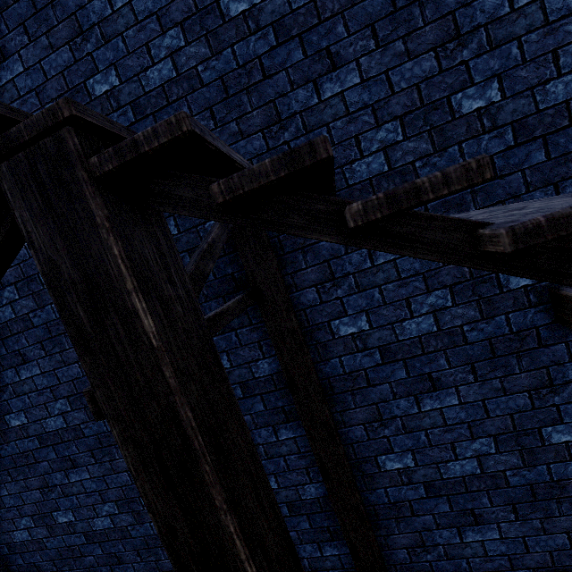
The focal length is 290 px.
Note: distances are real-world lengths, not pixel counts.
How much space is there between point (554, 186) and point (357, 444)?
288 centimetres

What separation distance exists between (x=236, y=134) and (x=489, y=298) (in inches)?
106

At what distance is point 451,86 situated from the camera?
228 cm

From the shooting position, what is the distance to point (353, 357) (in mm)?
2801

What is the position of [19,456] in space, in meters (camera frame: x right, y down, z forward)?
(-3.61, 2.31, 3.87)

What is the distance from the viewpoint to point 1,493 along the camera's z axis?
13.3ft

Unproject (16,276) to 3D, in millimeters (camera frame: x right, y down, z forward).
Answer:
(-3169, -110, 3363)

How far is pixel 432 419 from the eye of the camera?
2.77 metres

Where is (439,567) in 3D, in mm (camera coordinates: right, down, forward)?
(1624, 2987, 3029)

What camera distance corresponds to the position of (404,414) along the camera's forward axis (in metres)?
2.81

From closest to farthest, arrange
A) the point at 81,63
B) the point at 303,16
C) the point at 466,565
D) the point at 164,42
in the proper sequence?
the point at 303,16 < the point at 164,42 < the point at 81,63 < the point at 466,565

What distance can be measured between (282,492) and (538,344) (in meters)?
2.96

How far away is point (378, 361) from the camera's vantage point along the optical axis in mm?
2764

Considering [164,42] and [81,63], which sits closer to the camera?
[164,42]

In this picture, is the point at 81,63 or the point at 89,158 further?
the point at 81,63

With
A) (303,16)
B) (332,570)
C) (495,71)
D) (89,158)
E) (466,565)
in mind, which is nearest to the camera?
(89,158)

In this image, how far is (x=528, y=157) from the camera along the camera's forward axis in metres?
2.27

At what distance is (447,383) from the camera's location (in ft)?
8.80

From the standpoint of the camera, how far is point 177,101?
2.68m

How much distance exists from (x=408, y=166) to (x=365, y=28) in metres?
1.15

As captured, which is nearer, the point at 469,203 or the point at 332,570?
the point at 469,203

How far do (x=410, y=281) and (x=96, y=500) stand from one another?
15.6 ft

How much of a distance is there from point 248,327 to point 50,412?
2.94 metres
